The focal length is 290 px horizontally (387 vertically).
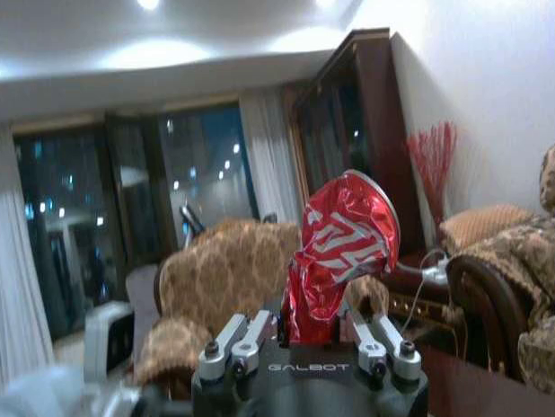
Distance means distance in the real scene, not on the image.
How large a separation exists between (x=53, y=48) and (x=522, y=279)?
11.843 ft

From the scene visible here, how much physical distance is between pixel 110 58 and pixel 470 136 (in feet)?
10.468

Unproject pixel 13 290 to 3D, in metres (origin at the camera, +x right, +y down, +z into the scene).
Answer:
(-2.899, 0.677, 3.229)

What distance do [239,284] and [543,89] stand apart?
2.117 meters

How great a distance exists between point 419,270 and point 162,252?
10.061 ft

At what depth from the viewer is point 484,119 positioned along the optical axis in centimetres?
212.2

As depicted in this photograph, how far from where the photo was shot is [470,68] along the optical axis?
2.160 metres

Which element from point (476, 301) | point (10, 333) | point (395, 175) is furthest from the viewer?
point (10, 333)

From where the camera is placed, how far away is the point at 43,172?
136.51 inches

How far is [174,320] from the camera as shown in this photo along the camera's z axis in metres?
1.706

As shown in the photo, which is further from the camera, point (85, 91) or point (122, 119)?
point (122, 119)

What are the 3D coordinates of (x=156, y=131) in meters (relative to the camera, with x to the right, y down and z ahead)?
(-1.596, -0.760, 3.891)

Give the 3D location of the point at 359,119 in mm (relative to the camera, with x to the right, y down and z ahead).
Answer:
(792, -645, 2802)

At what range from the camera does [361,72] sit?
106.03 inches

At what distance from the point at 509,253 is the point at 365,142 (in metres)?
1.594

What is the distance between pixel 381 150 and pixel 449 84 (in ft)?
2.188

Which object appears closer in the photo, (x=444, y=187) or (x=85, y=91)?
(x=444, y=187)

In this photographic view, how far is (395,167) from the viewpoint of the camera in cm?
274.2

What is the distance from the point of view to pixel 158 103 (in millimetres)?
3872

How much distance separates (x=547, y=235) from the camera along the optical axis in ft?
4.144

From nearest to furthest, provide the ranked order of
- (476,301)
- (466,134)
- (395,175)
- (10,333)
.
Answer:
1. (476,301)
2. (466,134)
3. (395,175)
4. (10,333)

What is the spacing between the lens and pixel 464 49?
2184 millimetres

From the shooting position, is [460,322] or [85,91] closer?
[460,322]
